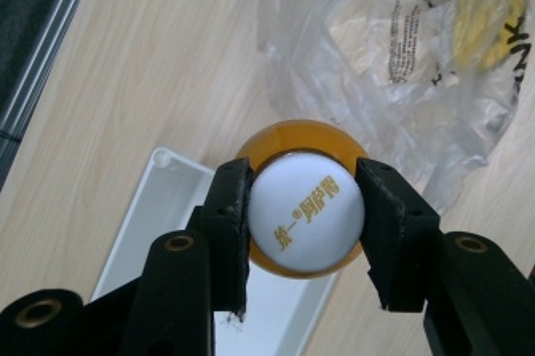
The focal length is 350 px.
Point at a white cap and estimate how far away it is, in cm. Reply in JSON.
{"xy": [307, 206], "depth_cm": 8.9}
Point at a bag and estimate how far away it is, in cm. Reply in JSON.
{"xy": [396, 48], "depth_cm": 37.8}
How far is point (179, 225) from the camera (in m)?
0.409
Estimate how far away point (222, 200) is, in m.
0.081
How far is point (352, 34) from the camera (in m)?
0.385
